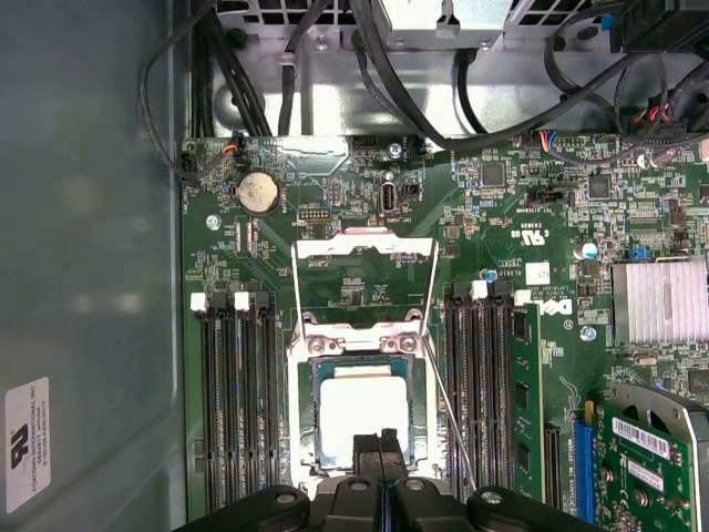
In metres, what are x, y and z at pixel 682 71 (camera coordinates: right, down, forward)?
(0.178, -0.107, 0.234)

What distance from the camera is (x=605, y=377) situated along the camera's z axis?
0.23 meters

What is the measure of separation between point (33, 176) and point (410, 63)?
19.8cm

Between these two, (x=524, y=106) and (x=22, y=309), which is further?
(x=524, y=106)

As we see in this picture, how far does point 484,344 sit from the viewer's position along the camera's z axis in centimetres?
22.5

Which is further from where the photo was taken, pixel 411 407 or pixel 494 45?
pixel 494 45

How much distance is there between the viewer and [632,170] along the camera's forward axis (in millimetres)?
236

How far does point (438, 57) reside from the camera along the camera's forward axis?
0.25 meters

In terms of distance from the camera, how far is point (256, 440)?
0.22m

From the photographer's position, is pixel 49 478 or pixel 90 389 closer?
pixel 49 478

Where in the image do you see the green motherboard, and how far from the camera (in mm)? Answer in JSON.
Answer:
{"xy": [521, 211], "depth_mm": 233}

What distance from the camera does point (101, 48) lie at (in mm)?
155

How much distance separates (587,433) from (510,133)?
15.8cm

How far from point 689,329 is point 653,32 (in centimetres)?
14.7

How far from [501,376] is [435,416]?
0.129 feet

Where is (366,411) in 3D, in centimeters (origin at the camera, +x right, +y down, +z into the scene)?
(0.7, 7.0, 21.8)

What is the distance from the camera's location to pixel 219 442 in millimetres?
221

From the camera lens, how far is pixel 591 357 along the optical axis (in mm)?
232
